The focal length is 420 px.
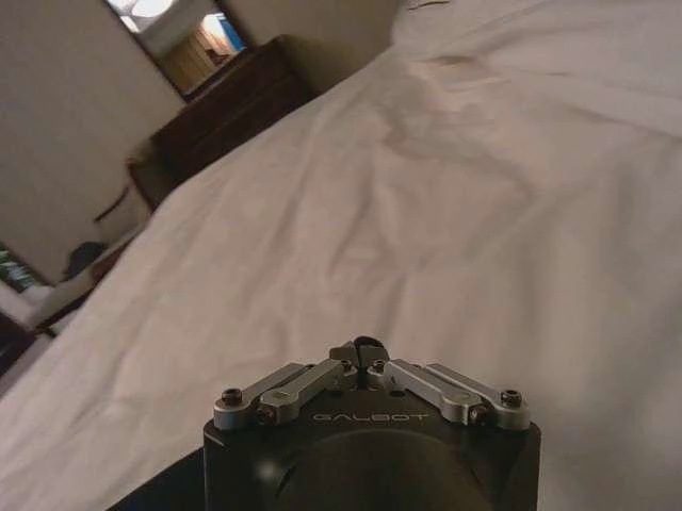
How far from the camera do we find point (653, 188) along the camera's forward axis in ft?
0.851

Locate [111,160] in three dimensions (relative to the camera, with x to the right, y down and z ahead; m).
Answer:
(-1.868, -0.823, 3.444)

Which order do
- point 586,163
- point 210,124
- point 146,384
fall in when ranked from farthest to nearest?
point 210,124, point 146,384, point 586,163

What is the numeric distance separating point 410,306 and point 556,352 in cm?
11.4

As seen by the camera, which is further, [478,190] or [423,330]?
[478,190]

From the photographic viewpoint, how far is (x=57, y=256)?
387.3 centimetres

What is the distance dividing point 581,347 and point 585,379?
0.060 ft

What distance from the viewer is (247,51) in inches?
120.00

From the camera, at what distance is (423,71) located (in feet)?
2.831

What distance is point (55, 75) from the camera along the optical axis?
3097 millimetres

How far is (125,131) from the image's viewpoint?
3325mm

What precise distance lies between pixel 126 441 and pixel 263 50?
2690mm

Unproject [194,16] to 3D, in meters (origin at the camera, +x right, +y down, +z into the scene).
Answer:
(-1.001, -1.718, 2.923)

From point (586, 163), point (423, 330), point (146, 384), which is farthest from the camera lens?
point (146, 384)

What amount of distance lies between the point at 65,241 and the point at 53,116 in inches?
44.70

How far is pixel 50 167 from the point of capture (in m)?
3.454

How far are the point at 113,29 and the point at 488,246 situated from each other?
3549mm

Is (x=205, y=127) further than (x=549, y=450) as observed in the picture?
Yes

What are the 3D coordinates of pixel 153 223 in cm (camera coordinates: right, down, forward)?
(-61.1, -12.1, 139.6)

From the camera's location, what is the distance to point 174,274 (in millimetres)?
734

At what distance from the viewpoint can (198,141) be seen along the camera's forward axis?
2916mm

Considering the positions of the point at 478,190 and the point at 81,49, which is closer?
the point at 478,190
